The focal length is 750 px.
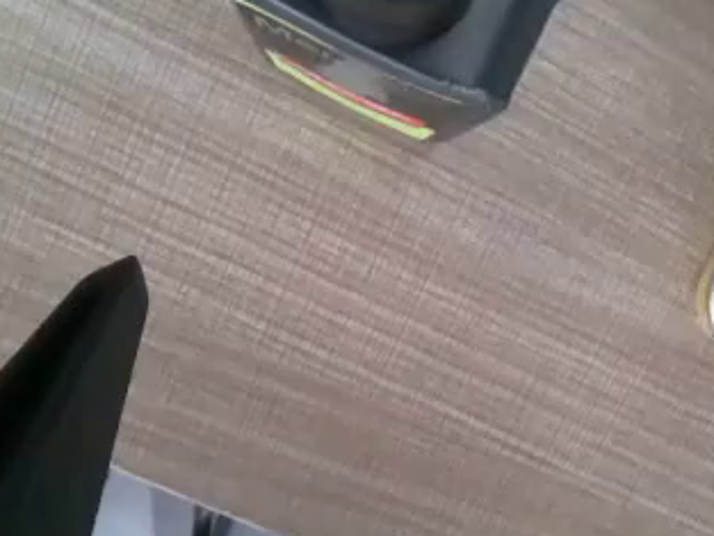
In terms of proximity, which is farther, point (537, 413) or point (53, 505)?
point (537, 413)

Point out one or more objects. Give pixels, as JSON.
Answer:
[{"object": "dark green bottle", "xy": [386, 12]}]

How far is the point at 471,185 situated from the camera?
0.786ft

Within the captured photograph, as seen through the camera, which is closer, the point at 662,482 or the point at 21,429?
the point at 21,429

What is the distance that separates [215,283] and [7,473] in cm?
16.2

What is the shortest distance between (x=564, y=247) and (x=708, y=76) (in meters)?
0.071

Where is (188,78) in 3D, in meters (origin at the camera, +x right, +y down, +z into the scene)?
(-0.050, -0.057, 0.230)

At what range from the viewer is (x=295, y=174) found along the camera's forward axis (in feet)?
0.772

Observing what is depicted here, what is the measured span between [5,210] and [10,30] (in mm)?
53

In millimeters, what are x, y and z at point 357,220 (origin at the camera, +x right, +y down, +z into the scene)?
(0, -15, 238)

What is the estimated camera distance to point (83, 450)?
0.095m

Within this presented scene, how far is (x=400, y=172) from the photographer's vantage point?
23.8 centimetres

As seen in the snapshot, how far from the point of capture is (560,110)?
24.0 cm

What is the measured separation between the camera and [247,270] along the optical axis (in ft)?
0.779

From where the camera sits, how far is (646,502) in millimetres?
260

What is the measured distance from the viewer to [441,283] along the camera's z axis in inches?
9.54

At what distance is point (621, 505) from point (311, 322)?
5.07 inches
